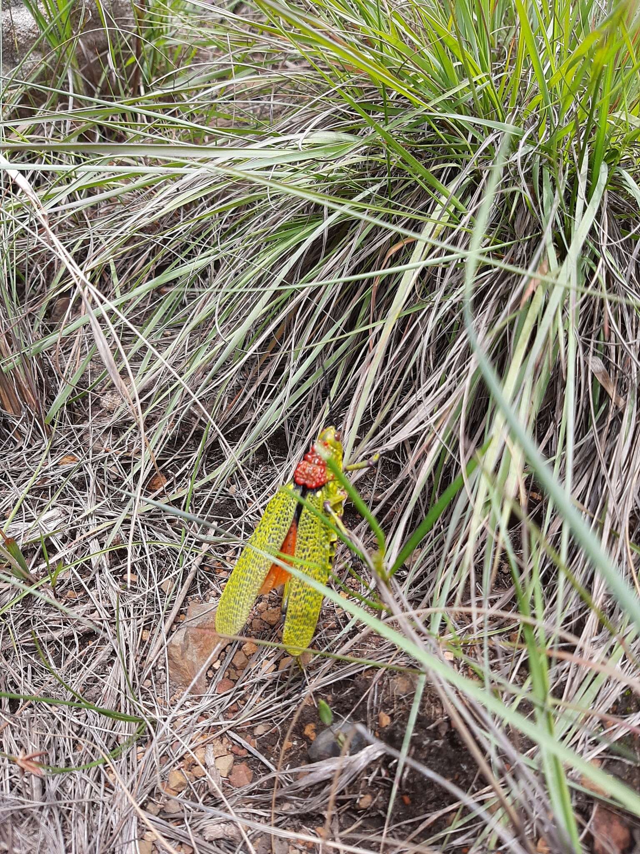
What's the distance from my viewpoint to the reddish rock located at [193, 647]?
11.2in, roughly.
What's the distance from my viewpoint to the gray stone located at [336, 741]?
10.3in, roughly.
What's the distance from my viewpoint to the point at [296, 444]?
12.8in, roughly.
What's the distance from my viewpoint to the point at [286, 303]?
13.4in, roughly.
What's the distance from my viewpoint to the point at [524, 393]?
10.4in, roughly.
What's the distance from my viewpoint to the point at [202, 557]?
12.1in, roughly.
